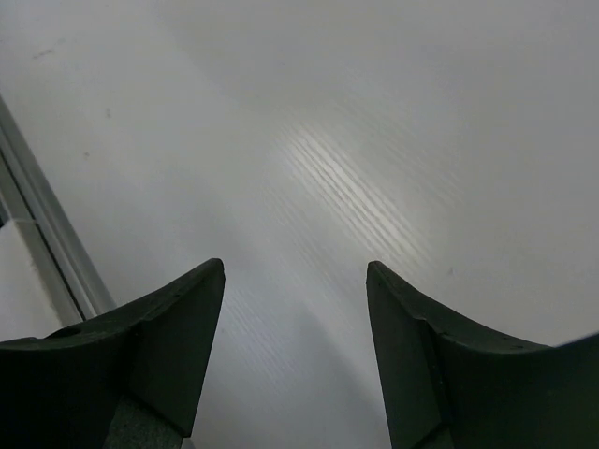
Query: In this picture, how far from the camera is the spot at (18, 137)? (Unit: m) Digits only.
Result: 0.360
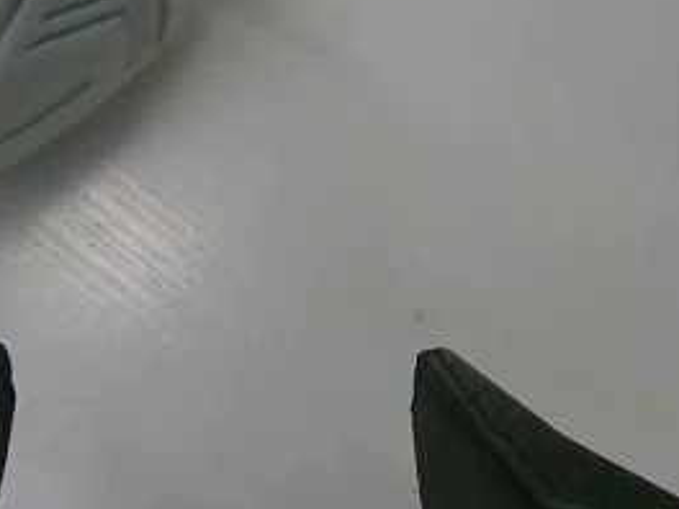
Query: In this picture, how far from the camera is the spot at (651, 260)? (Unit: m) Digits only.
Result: 0.317
